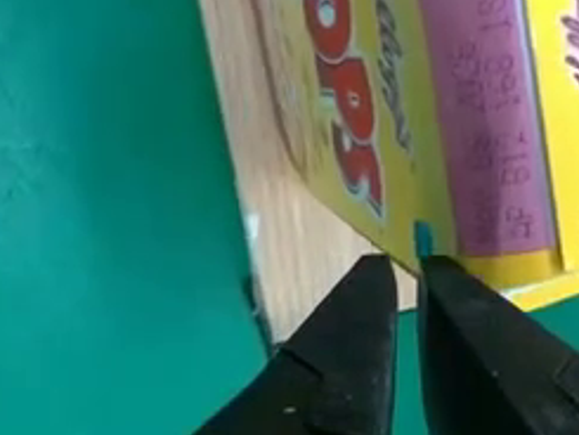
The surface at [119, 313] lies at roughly 26 cm from the camera.
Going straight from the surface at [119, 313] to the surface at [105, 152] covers 5 cm.
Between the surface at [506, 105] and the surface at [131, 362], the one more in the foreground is the surface at [506, 105].
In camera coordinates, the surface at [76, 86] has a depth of 25 cm.
